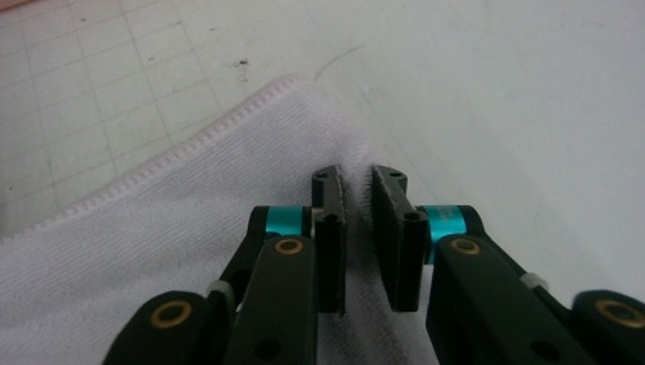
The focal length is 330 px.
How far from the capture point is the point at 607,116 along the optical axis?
132 mm

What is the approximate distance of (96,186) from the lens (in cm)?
12.9

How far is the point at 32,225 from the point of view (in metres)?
0.10

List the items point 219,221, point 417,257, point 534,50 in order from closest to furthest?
point 417,257 → point 219,221 → point 534,50

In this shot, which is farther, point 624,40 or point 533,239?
point 624,40

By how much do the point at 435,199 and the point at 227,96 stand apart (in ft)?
0.31

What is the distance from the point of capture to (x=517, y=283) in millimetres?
58

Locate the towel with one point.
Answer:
(189, 228)

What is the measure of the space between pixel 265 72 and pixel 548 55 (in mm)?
125

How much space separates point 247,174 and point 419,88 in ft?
0.27

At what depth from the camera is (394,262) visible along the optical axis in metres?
0.08

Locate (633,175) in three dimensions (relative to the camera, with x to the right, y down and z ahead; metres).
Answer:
(0.116, -0.002, 0.123)

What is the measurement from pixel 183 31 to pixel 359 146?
0.11 m

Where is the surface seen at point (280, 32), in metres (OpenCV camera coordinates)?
(-0.019, -0.070, 0.155)

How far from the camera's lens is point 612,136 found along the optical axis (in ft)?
0.42

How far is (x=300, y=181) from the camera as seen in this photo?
0.11 meters

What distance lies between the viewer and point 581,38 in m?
0.15

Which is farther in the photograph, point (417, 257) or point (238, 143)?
point (238, 143)
